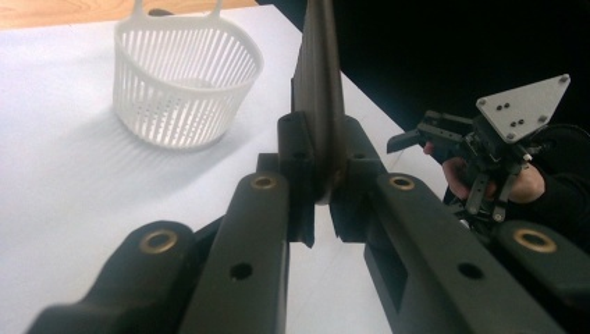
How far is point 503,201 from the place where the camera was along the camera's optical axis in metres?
0.30

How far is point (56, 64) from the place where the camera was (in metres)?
0.30

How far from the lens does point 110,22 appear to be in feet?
1.21

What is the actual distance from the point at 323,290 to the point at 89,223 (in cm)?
21.9

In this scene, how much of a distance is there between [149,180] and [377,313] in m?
0.27

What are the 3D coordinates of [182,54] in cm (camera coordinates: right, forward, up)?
(-12.1, 32.4, 12.1)

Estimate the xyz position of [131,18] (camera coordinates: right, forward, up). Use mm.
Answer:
(-137, 251, 124)

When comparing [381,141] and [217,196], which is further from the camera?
[381,141]

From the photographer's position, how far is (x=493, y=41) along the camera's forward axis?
63.4cm

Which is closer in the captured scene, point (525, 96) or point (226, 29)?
point (525, 96)

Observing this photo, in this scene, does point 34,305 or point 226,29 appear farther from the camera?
point 226,29

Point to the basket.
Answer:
(184,84)

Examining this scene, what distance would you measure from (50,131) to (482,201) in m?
0.41

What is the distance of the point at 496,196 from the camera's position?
0.31m

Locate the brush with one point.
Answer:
(319,89)

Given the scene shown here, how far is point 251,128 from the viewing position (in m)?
0.39

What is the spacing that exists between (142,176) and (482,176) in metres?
0.34

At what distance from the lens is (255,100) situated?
0.42 metres

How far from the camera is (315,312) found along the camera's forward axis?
0.952 feet
